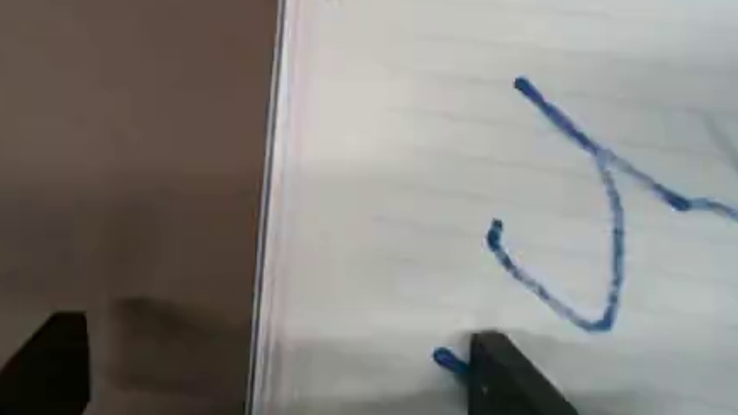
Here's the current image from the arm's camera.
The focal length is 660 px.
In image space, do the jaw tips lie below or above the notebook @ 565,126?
Below.
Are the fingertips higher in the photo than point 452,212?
No.
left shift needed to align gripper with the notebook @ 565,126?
No.
